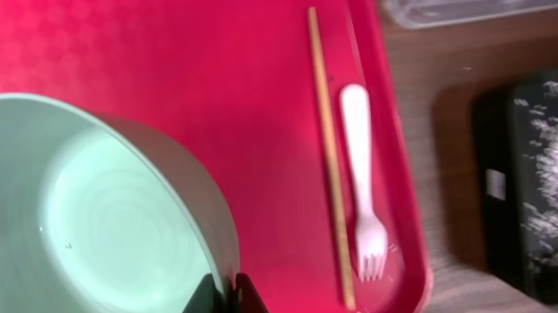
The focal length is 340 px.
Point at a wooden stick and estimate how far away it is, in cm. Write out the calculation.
Position in the image: (318, 55)
Edges: (312, 7), (351, 310)
Apparent size = √((351 − 312)² + (310 − 7)²) = 305 px
Actual size ≈ 24.1 cm
Distance = focal length × actual size / apparent size = 340 × 24.1 / 305 = 26.9 cm
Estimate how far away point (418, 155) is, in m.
0.280
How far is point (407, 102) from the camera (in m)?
0.277
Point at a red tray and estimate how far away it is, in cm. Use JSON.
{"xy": [179, 55], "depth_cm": 24.7}
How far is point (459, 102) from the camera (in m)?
0.283
